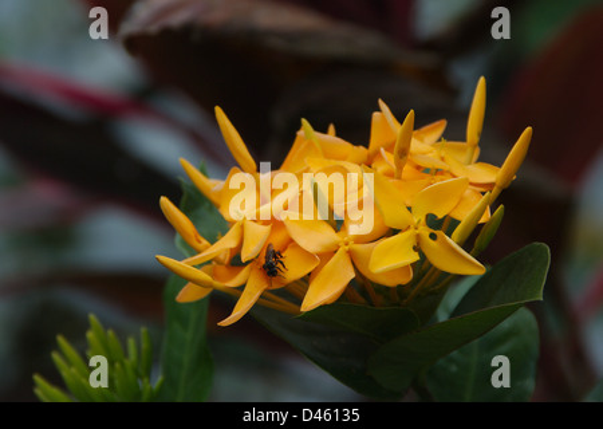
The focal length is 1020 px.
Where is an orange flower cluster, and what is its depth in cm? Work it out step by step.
Pixel: (334, 233)
Edges: (160, 260), (521, 161)
Apparent size = √((521 - 160)² + (260 - 161)²) = 374 px
Physical size ≈ 9.2 cm
Distance = focal length × physical size / apparent size = 1020 × 9.2 / 374 = 25.1 cm
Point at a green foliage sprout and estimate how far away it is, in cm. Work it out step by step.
Pixel: (118, 369)
Edges: (34, 378), (152, 363)
Apparent size = √((152 - 34)² + (378 - 363)²) = 119 px
Physical size ≈ 3.5 cm
Distance = focal length × physical size / apparent size = 1020 × 3.5 / 119 = 30.0 cm
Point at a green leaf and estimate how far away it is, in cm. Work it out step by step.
Pixel: (188, 315)
Edges: (182, 398), (201, 168)
Apparent size = √((201 - 182)² + (398 - 168)²) = 231 px
Physical size ≈ 7.2 cm
Distance = focal length × physical size / apparent size = 1020 × 7.2 / 231 = 31.8 cm
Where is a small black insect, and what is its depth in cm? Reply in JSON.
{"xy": [274, 262], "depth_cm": 24.7}
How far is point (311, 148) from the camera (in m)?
0.26
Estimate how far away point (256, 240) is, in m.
0.24
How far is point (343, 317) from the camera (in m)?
0.25
